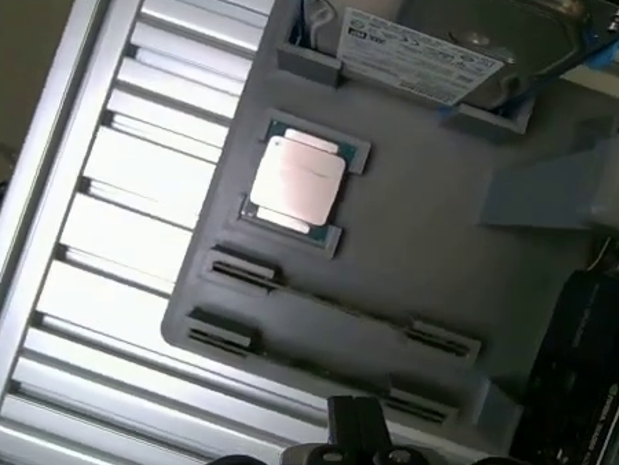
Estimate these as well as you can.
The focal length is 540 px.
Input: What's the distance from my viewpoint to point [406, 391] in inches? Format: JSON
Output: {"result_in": 11}
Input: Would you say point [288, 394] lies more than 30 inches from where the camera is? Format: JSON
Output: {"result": false}
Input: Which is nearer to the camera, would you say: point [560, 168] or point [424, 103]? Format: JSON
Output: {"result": "point [560, 168]"}
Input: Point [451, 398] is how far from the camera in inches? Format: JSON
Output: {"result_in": 12}
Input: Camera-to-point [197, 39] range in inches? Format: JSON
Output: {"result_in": 12}
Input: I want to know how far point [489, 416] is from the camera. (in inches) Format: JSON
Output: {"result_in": 11}
